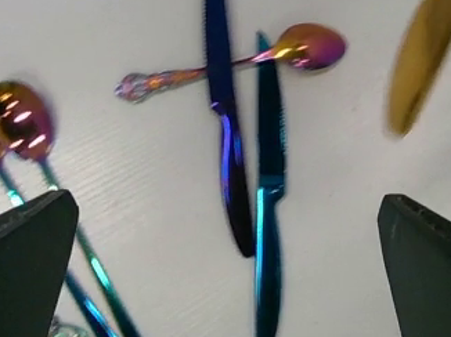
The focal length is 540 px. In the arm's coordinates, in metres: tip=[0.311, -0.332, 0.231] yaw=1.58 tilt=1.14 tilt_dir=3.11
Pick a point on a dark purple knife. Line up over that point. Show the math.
Dark purple knife: pixel (219, 58)
Spot straight below the gripper: (208, 249)
Error right in the picture: about 0.004 m
Error up in the picture: about 0.128 m
Picture right, in the arm's axes = (cos(yaw), sin(yaw)) = (cos(1.58), sin(1.58)) = (-0.009, 1.000)
Picture up, in the arm's axes = (-sin(yaw), cos(yaw)) = (-1.000, -0.009)
Move = error right * picture right + error up * picture up = 0.004 * (-0.009, 1.000) + 0.128 * (-1.000, -0.009) = (-0.128, 0.003) m
Goal = tip + move = (0.311, -0.332) + (-0.128, 0.003) = (0.183, -0.329) m
Distance to move = sqrt((-0.128)^2 + 0.003^2) = 0.128 m
Already lined up (within 0.02 m)? 0.128 >= 0.02, so no
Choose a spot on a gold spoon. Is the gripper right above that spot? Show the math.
Gold spoon: pixel (311, 47)
Spot straight below the gripper: (208, 249)
Error right in the picture: about 0.067 m
Error up in the picture: about 0.135 m
Picture right, in the arm's axes = (cos(yaw), sin(yaw)) = (cos(1.58), sin(1.58)) = (-0.009, 1.000)
Picture up, in the arm's axes = (-sin(yaw), cos(yaw)) = (-1.000, -0.009)
Move = error right * picture right + error up * picture up = 0.067 * (-0.009, 1.000) + 0.135 * (-1.000, -0.009) = (-0.136, 0.066) m
Goal = tip + move = (0.311, -0.332) + (-0.136, 0.066) = (0.175, -0.266) m
Distance to move = sqrt((-0.136)^2 + 0.066^2) = 0.151 m
Lined up (within 0.02 m)? 0.151 >= 0.02, so no
